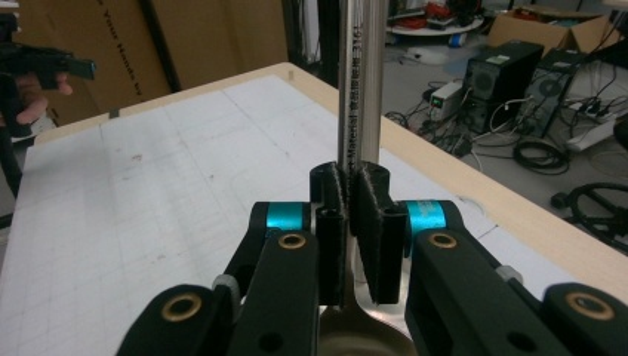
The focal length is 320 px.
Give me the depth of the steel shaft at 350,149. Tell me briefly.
Close to 9.8 cm.
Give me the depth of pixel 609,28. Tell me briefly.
Close to 189.1 cm.
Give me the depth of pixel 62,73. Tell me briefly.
Close to 42.4 cm.
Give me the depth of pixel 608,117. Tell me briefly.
Close to 160.7 cm.
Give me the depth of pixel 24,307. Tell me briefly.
Close to 33.0 cm.
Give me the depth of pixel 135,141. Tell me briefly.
Close to 57.7 cm.
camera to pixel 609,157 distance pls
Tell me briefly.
About 144.2 cm.
